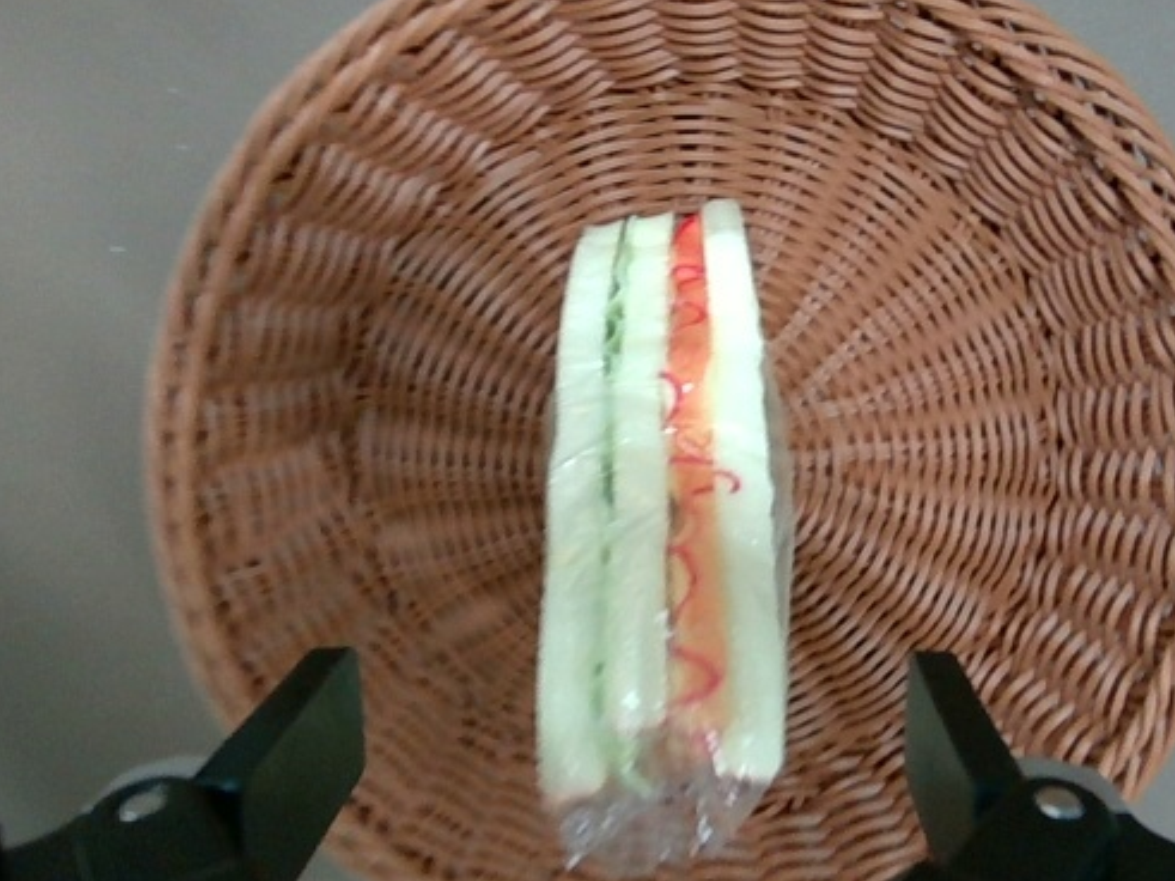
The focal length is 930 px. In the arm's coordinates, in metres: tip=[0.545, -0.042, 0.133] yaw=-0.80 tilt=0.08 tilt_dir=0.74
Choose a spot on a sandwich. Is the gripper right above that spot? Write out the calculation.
Sandwich: pixel (661, 537)
Spot straight below the gripper: (647, 628)
Gap right in the image ≈ 0.002 m
Gap up in the image ≈ 0.015 m
Image right, in the arm's axes = (cos(yaw), sin(yaw)) = (cos(-0.80), sin(-0.80)) = (0.697, -0.717)
Image up, in the arm's axes = (-sin(yaw), cos(yaw)) = (0.717, 0.697)
Move = gap right · image right + gap up · image up = 0.002 · (0.697, -0.717) + 0.015 · (0.717, 0.697) = (0.012, 0.009) m
Goal = tip + move = (0.545, -0.042) + (0.012, 0.009) = (0.557, -0.033) m
Distance to move = √(0.012² + 0.009²) = 0.015 m
Lined up (within 0.02 m)? 0.015 < 0.02, so yes
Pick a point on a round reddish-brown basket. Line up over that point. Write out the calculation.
Round reddish-brown basket: pixel (1015, 331)
Spot straight below the gripper: (647, 628)
Gap right in the image ≈ 0.105 m
Gap up in the image ≈ 0.052 m
Image right, in the arm's axes = (cos(yaw), sin(yaw)) = (cos(-0.80), sin(-0.80)) = (0.697, -0.717)
Image up, in the arm's axes = (-sin(yaw), cos(yaw)) = (0.717, 0.697)
Move = gap right · image right + gap up · image up = 0.105 · (0.697, -0.717) + 0.052 · (0.717, 0.697) = (0.110, -0.039) m
Goal = tip + move = (0.545, -0.042) + (0.110, -0.039) = (0.655, -0.081) m
Distance to move = √(0.110² + (-0.039)²) = 0.117 m
Lined up before the move (within 0.02 m)? 0.117 ≥ 0.02, so no
